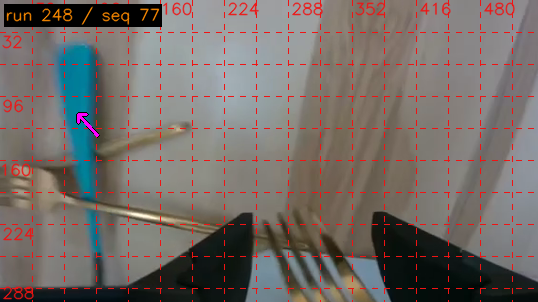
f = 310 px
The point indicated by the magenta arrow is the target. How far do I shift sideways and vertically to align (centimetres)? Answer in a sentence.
The sideways and vertical offset from the gripper's axis to the point indicated by the magenta arrow is 11.4 cm to the left and 3.1 cm up.
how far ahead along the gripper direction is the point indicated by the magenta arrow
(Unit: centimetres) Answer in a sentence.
Depth-wise, along the approach, the point indicated by the magenta arrow lies in front of the fingers by 5.7 cm.
